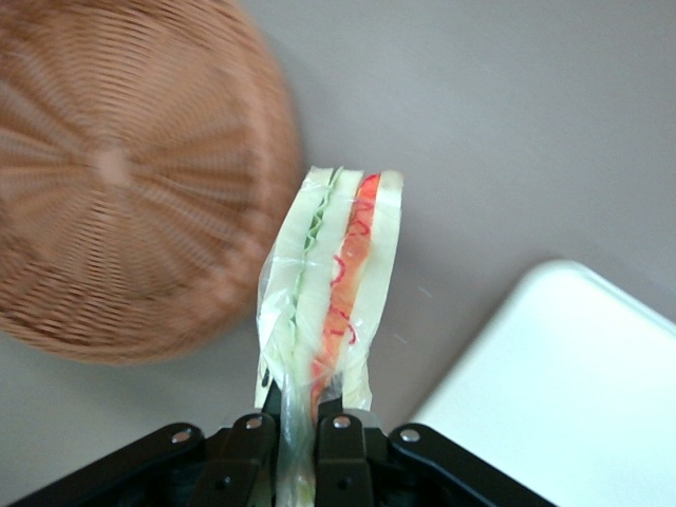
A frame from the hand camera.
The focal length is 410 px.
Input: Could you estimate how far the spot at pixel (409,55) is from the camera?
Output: roughly 28.8 centimeters
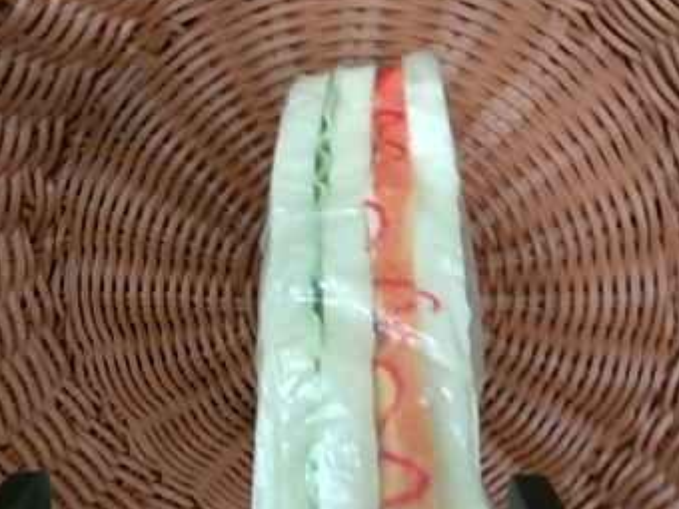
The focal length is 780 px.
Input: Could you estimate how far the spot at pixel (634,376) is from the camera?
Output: roughly 26.5 centimeters
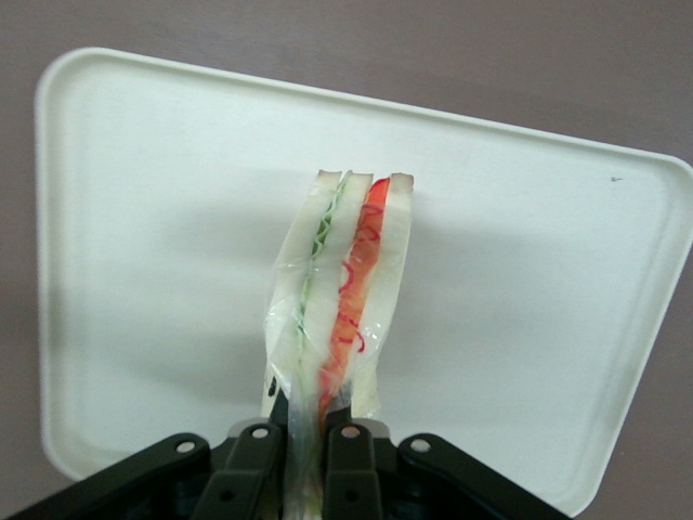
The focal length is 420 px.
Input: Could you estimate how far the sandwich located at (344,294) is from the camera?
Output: roughly 14.7 centimeters
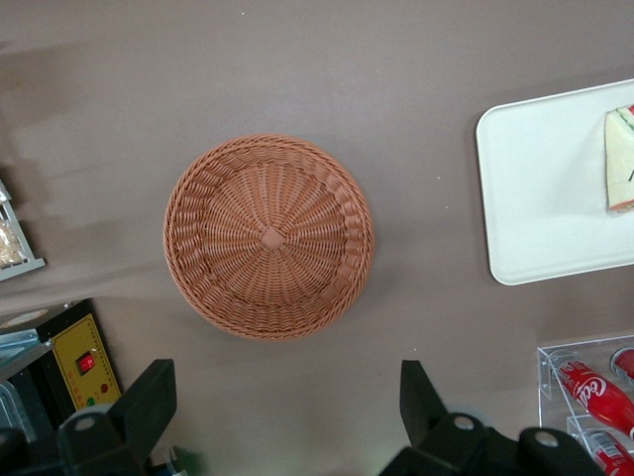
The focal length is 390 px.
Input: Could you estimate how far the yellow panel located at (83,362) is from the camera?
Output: roughly 56.0 centimeters
